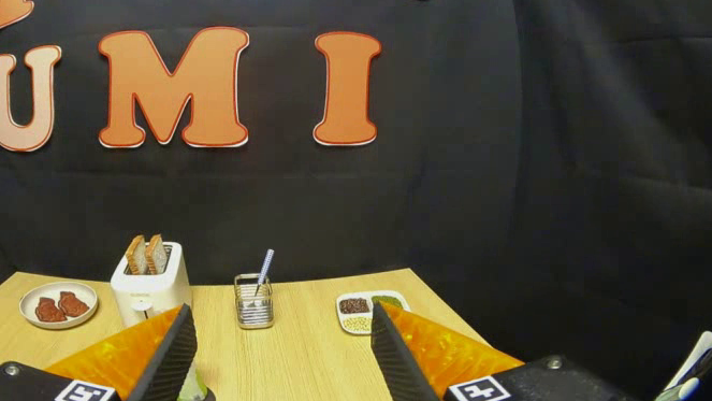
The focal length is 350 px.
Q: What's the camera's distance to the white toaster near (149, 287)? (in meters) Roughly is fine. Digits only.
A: 0.49
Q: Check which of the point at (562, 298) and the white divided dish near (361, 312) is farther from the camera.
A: point at (562, 298)
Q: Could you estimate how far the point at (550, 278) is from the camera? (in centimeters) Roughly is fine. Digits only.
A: 89
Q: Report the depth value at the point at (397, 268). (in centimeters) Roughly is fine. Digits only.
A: 96
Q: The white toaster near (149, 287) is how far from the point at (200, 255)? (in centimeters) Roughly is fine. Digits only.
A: 30
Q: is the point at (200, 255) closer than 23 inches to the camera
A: No
